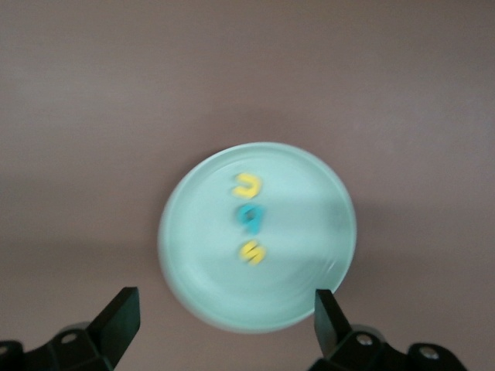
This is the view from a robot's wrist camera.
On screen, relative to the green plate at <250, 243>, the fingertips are lower.
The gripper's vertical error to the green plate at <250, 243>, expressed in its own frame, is 20 mm down.
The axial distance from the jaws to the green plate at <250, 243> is 161 mm.
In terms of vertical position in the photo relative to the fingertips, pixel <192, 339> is further down.
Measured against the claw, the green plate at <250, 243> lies right.
